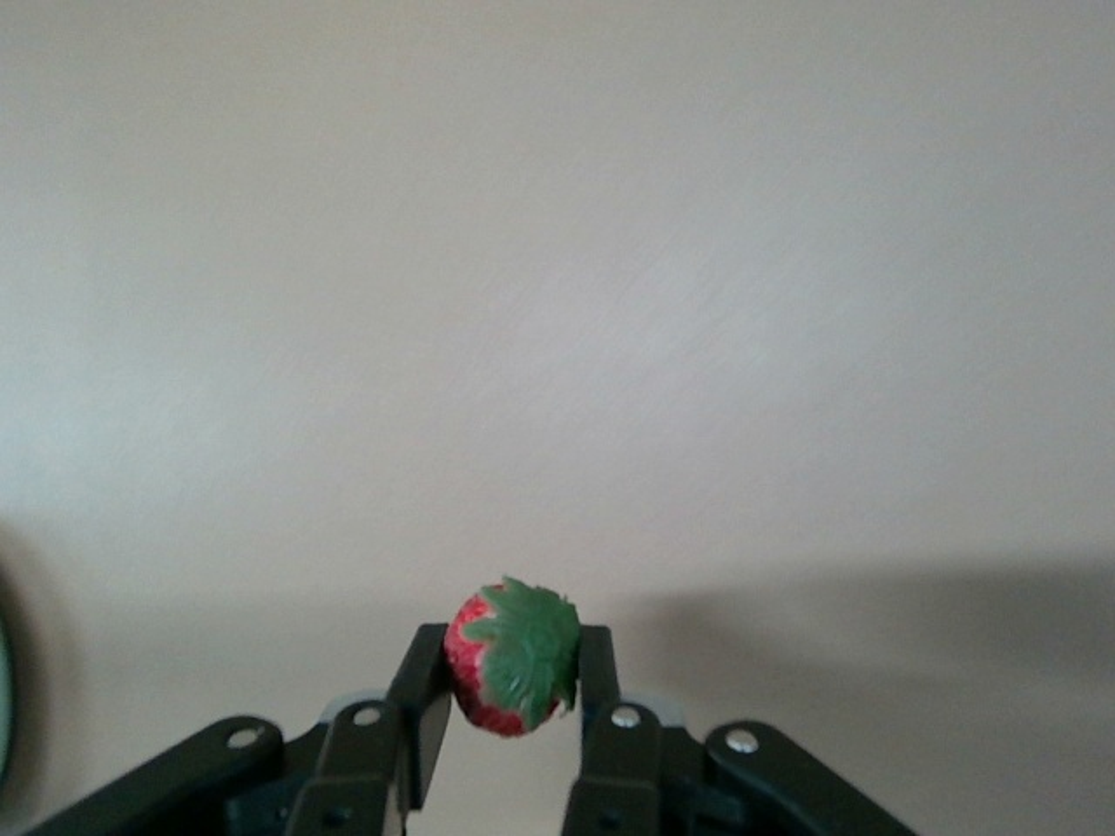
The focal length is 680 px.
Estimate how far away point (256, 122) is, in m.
0.311
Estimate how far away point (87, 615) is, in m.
0.335
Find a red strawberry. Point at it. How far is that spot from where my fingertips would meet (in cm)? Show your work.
Where the fingertips would meet: pixel (517, 666), depth ≈ 16.4 cm
Red strawberry: pixel (513, 640), depth ≈ 14.1 cm
Ahead = object depth - fingertip depth = 14.1 - 16.4 = -2.3 cm
Right of the fingertips ≈ 0.1 cm
Down from the fingertips ≈ -1.4 cm
Straight-line distance = √(ahead² + right² + down²) = √((-2.3)² + 0.1² + (-1.4)²) = 2.7 cm
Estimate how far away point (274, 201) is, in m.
0.305
